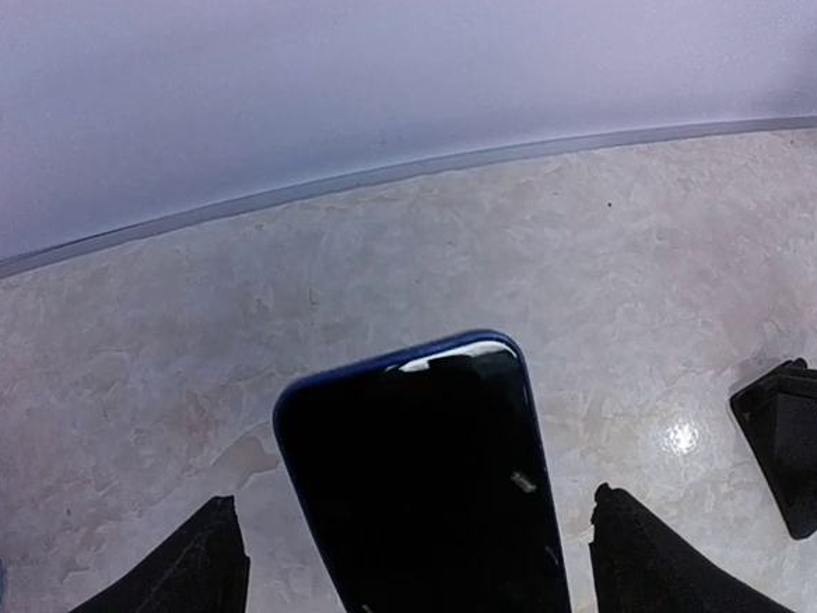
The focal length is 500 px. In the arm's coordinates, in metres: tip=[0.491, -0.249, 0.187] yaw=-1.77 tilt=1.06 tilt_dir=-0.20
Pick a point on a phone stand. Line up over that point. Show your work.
Phone stand: at (812, 480)
Spot straight below the gripper: (417, 528)
Gap right in the picture: about 0.262 m
Gap up in the picture: about 0.007 m
Picture right, in the arm's axes = (cos(yaw), sin(yaw)) = (cos(-1.77), sin(-1.77)) = (-0.198, -0.980)
Picture up, in the arm's axes = (-sin(yaw), cos(yaw)) = (0.980, -0.198)
Move = gap right * picture right + gap up * picture up = 0.262 * (-0.198, -0.980) + 0.007 * (0.980, -0.198) = (-0.045, -0.258) m
New position = tip + move = (0.491, -0.249) + (-0.045, -0.258) = (0.446, -0.507) m
Length of the move = sqrt((-0.045)^2 + (-0.258)^2) = 0.262 m
Already lined up (within 0.02 m)? 0.262 >= 0.02, so no
